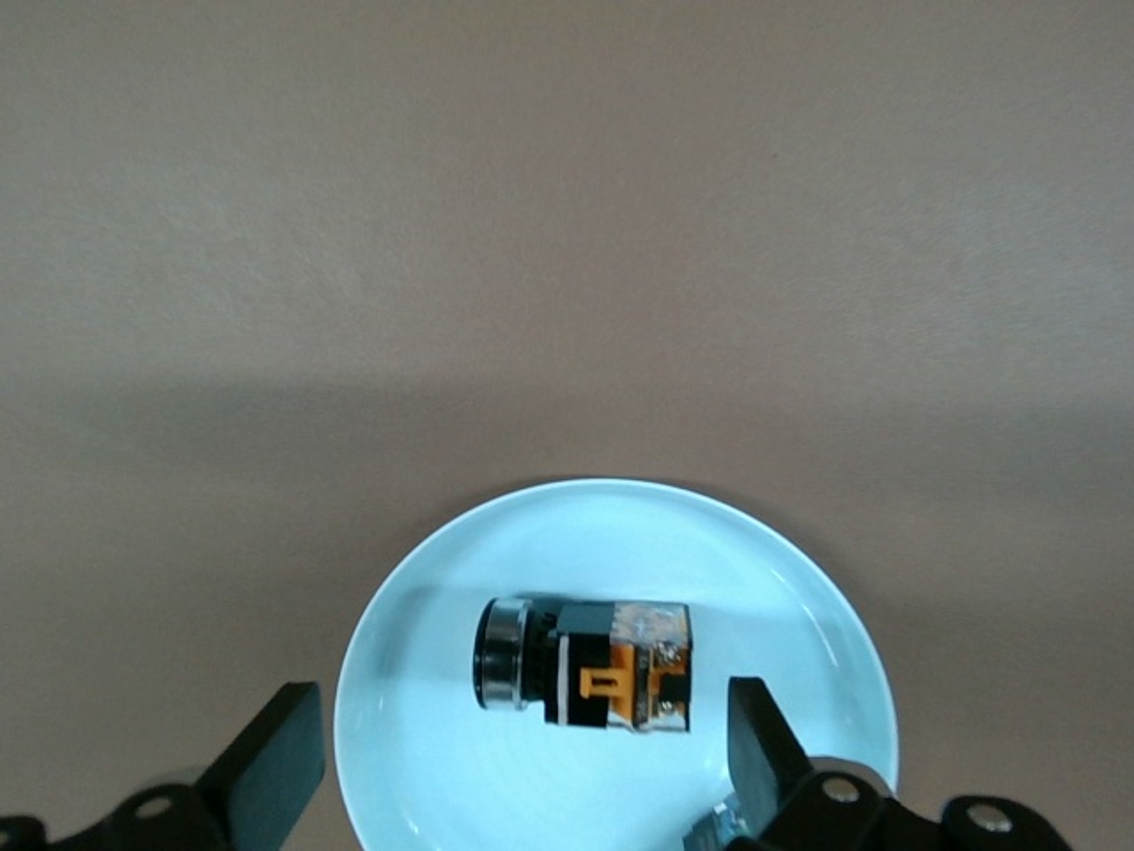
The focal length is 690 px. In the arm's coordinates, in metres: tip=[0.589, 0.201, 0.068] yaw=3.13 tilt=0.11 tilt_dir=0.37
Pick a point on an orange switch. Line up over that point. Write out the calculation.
Orange switch: pixel (585, 660)
Going straight down, the gripper lands at: (556, 610)
Offset right in the picture ≈ 0.010 m
Offset up in the picture ≈ -0.010 m
Picture right, in the arm's axes = (cos(yaw), sin(yaw)) = (cos(3.13), sin(3.13)) = (-1.000, 0.012)
Picture up, in the arm's axes = (-sin(yaw), cos(yaw)) = (-0.012, -1.000)
Move = offset right × picture right + offset up × picture up = 0.010 × (-1.000, 0.012) + (-0.010) × (-0.012, -1.000) = (-0.010, 0.010) m
New position = tip + move = (0.589, 0.201) + (-0.010, 0.010) = (0.579, 0.211) m
Distance to move = √((-0.010)² + 0.010²) = 0.014 m
Lined up before the move (within 0.02 m)? 0.014 < 0.02, so yes
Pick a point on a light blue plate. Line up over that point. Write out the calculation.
Light blue plate: pixel (399, 683)
Going straight down, the gripper lands at: (556, 610)
Offset right in the picture ≈ -0.060 m
Offset up in the picture ≈ -0.035 m
Picture right, in the arm's axes = (cos(yaw), sin(yaw)) = (cos(3.13), sin(3.13)) = (-1.000, 0.012)
Picture up, in the arm's axes = (-sin(yaw), cos(yaw)) = (-0.012, -1.000)
Move = offset right × picture right + offset up × picture up = -0.060 × (-1.000, 0.012) + (-0.035) × (-0.012, -1.000) = (0.060, 0.034) m
New position = tip + move = (0.589, 0.201) + (0.060, 0.034) = (0.649, 0.235) m
Distance to move = √(0.060² + 0.034²) = 0.069 m
Lined up before the move (within 0.02 m)? 0.069 ≥ 0.02, so no
